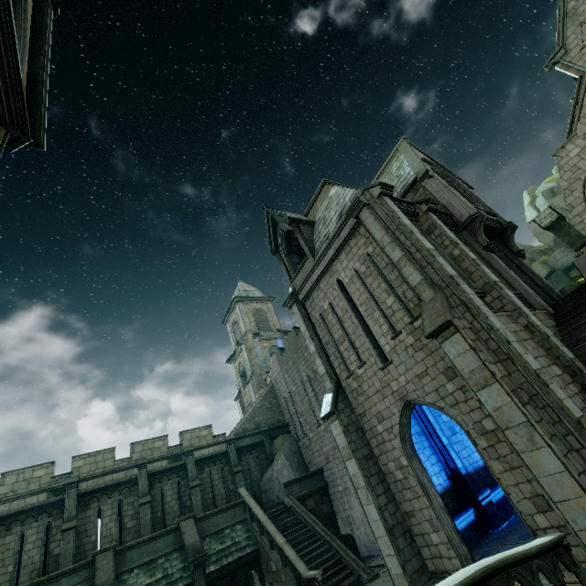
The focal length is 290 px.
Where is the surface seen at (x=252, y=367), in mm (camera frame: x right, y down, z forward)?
(-4415, 8086, 31750)

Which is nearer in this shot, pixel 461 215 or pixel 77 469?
pixel 461 215

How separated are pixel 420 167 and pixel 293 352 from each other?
1573cm

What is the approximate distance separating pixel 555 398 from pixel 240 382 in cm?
3044

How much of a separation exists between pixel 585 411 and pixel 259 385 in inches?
1024

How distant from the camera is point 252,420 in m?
23.3

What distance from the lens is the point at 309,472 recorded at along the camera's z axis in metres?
19.3

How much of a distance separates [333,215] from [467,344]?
9.37 meters

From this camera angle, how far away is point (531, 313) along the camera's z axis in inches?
424

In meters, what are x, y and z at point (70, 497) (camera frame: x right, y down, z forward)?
(-12.08, 11.14, 15.95)

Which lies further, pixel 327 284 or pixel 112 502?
pixel 112 502

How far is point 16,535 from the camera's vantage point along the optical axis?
14484 mm

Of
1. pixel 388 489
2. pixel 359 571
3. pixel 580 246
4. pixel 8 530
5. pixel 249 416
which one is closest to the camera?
pixel 388 489

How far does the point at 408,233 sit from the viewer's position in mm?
10844

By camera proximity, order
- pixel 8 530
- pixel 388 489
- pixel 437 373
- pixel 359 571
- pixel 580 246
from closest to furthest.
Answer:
pixel 437 373
pixel 388 489
pixel 359 571
pixel 8 530
pixel 580 246

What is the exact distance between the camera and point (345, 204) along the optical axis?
14.2 m

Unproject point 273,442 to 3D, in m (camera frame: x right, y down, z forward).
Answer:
(-1.51, 11.48, 22.47)

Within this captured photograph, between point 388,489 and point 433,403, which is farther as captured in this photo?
point 388,489

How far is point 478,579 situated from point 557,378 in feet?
24.0

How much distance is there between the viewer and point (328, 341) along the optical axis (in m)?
14.8

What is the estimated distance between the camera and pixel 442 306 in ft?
29.0

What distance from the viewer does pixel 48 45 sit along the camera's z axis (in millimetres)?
8414

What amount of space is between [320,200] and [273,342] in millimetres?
19874
